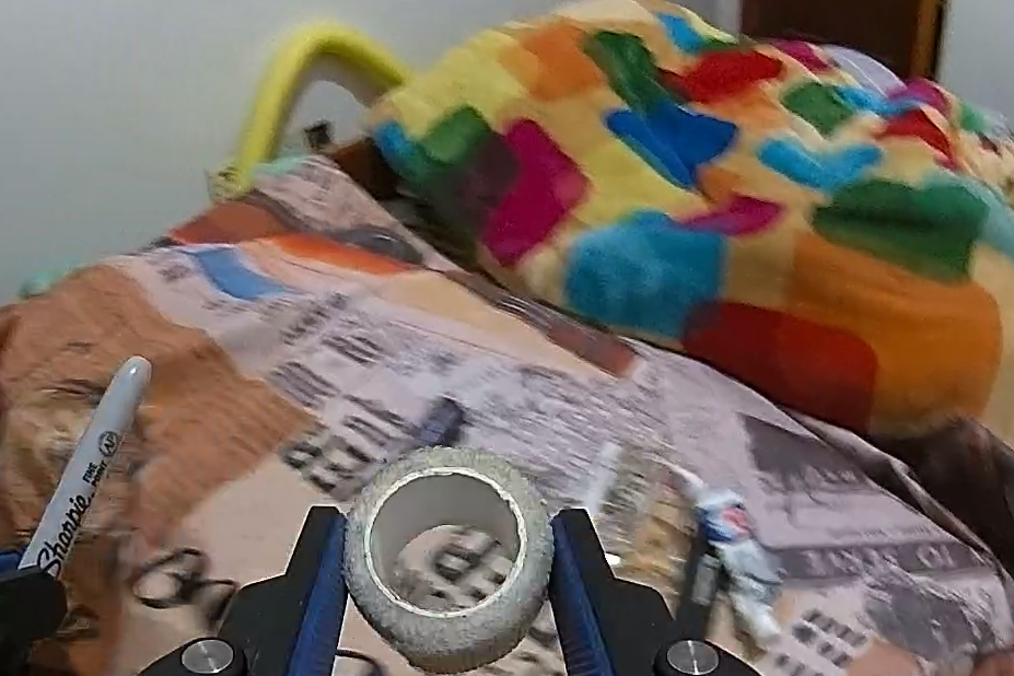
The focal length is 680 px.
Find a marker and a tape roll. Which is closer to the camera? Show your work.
Marker: pixel (49, 550), depth: about 15.3 cm
Tape roll: pixel (426, 491), depth: about 12.2 cm
Compare the depths: 12.2 < 15.3
Closer: tape roll
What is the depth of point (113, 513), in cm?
43.7
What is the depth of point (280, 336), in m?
0.55
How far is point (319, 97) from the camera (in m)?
1.43
